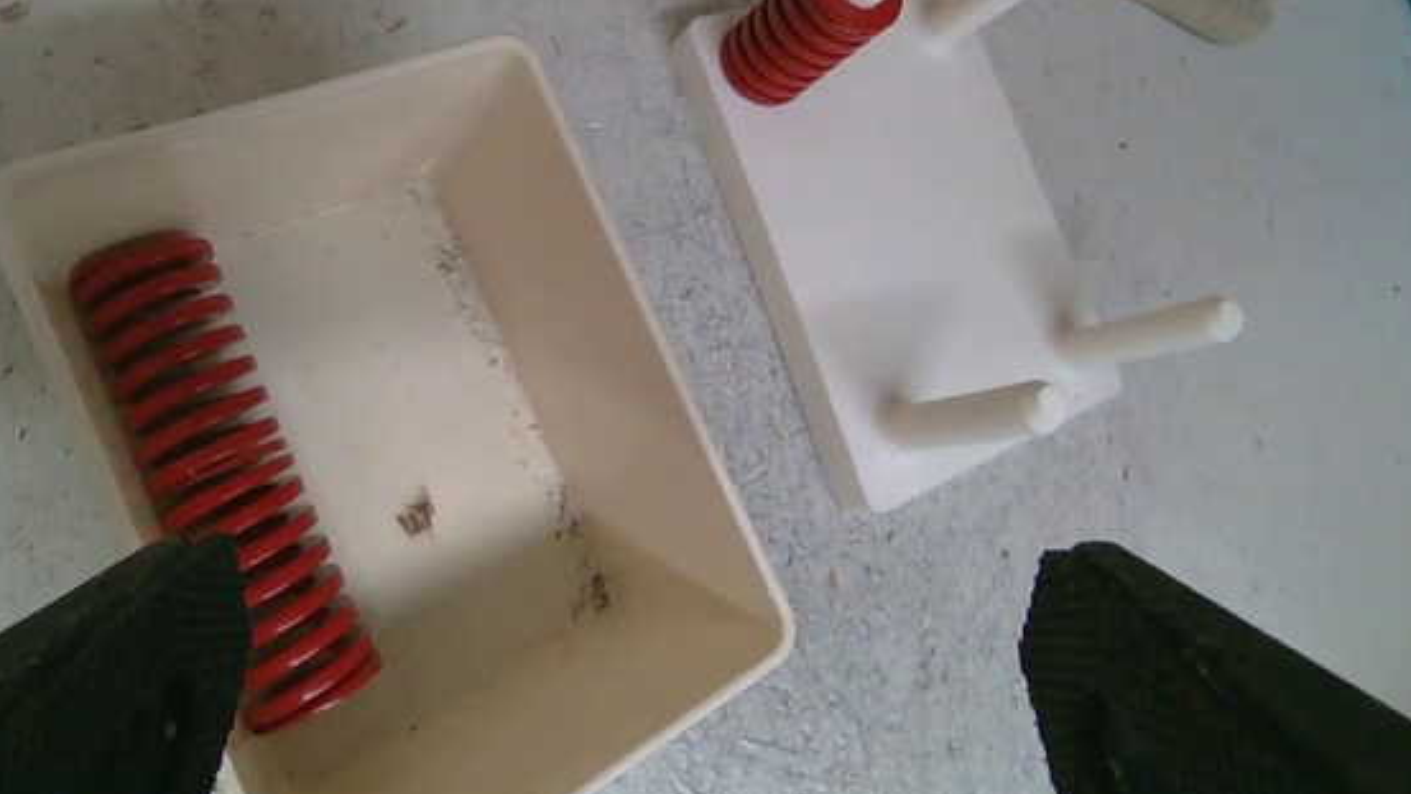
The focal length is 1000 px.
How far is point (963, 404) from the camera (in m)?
0.272
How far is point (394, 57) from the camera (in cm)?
28.2
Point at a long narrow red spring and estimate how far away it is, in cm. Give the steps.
Position in the image: (213, 458)
Edges: (128, 243), (319, 711)
Apparent size = sqrt((319 - 128)**2 + (711 - 243)**2) = 505 px
True size ~ 10.6 cm
Depth = focal length * true size / apparent size = 1000 * 10.6 / 505 = 21.0 cm
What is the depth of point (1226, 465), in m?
0.382
